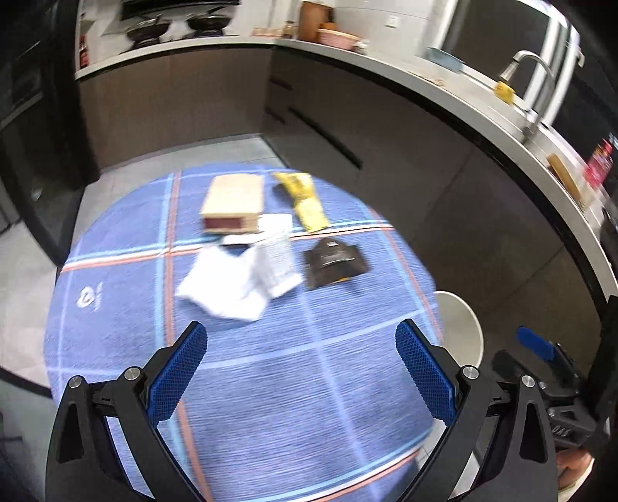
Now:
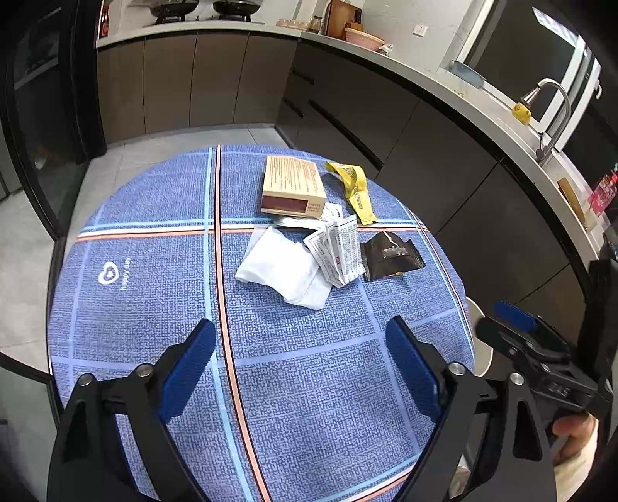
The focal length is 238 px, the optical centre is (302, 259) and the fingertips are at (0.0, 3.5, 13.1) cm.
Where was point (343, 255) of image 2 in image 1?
[271, 268]
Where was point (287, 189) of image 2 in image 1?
[224, 208]
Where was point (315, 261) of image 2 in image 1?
[254, 274]
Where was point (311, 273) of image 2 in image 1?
[247, 287]
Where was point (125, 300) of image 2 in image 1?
[98, 318]
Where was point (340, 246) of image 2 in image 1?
[267, 259]
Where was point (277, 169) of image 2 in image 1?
[220, 189]
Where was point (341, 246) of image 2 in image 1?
[268, 260]
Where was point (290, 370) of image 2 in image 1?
[225, 377]
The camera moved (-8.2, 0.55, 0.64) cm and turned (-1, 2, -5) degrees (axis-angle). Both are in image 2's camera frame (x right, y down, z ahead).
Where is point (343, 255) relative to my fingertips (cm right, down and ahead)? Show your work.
Same point in image 1: (271, 268)
Lens distortion: small
With the camera's turn undone = (271, 268) rotated by (1, -2, 5) degrees = (262, 261)
Disparity in x = 262 - 343 = -81 px
Pixels from centre = 262 - 302 = -40 px
Depth = (focal length · move right - pixels from centre · move ahead) / disparity = (238 · (-8.2) - (-40) · 0.64) / (-81) = (-1951.6 - (-25.6)) / (-81) = -1926 / (-81) = 23.8 cm
Right of the camera = (x - centre x) · depth / focal length = (343 - 302) · 23.8 / 238 = 4.1 cm
Down from the camera = (y - centre y) · depth / focal length = (255 - 259) · 23.8 / 238 = -0.4 cm
From the fingertips = (right, down, depth) - fingertips = (4.1, -0.4, 23.8) - (0.0, 3.5, 13.1) = (4.1, -3.9, 10.7) cm
If I closed now, would that point be between the fingertips? no
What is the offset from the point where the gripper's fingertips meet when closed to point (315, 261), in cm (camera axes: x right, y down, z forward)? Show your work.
Same point in image 1: (254, 274)
Lens distortion: small
With the camera's turn undone = (254, 274) rotated by (1, -2, 5) degrees = (244, 265)
Disparity in x = 244 - 315 = -71 px
Pixels from centre = 244 - 302 = -58 px
Depth = (focal length · move right - pixels from centre · move ahead) / disparity = (238 · (-8.2) - (-58) · 0.64) / (-71) = (-1951.6 - (-37.12)) / (-71) = -1914.48 / (-71) = 27.0 cm
Right of the camera = (x - centre x) · depth / focal length = (315 - 302) · 27.0 / 238 = 1.5 cm
Down from the camera = (y - centre y) · depth / focal length = (261 - 259) · 27.0 / 238 = 0.2 cm
From the fingertips = (right, down, depth) - fingertips = (1.5, 0.2, 27.0) - (0.0, 3.5, 13.1) = (1.5, -3.3, 13.9) cm
If I closed now, would that point be between the fingertips? no
